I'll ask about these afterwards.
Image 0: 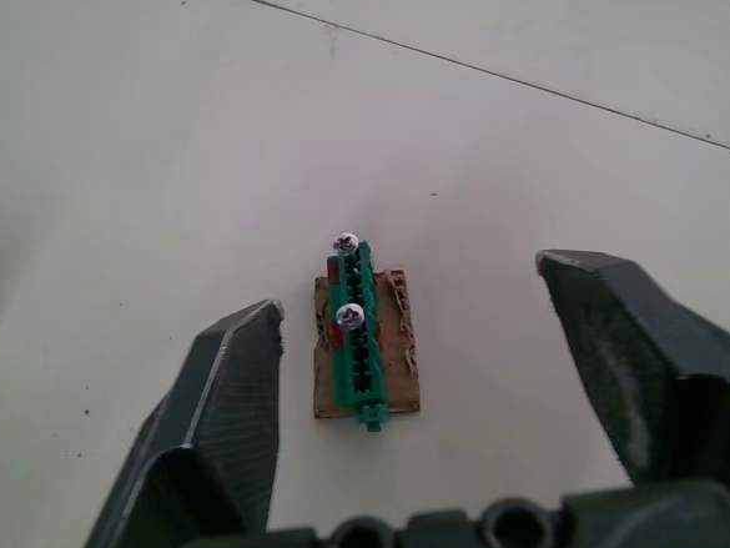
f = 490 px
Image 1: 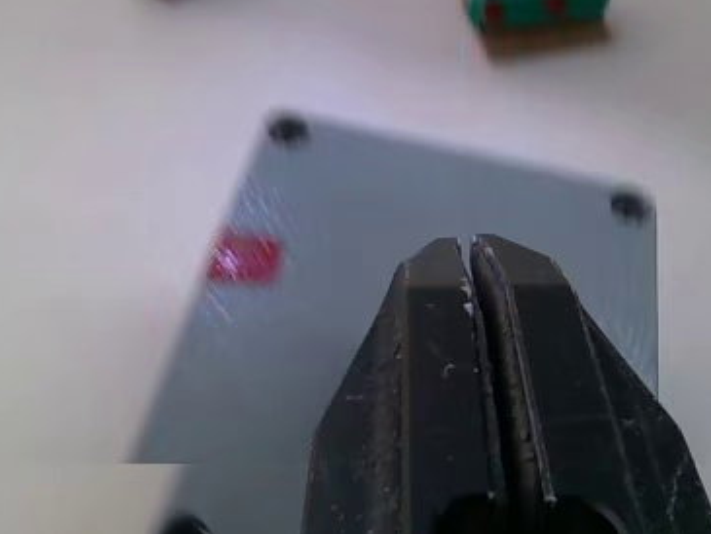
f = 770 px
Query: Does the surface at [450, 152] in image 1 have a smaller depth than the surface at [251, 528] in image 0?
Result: No
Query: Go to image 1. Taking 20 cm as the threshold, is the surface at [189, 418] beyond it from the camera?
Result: No
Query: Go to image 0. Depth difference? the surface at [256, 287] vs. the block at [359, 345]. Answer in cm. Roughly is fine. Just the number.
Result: 2
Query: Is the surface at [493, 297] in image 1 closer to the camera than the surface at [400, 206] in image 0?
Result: Yes
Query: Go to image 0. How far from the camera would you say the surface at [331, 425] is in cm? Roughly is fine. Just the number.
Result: 12
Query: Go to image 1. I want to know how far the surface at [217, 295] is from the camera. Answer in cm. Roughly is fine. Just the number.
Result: 13
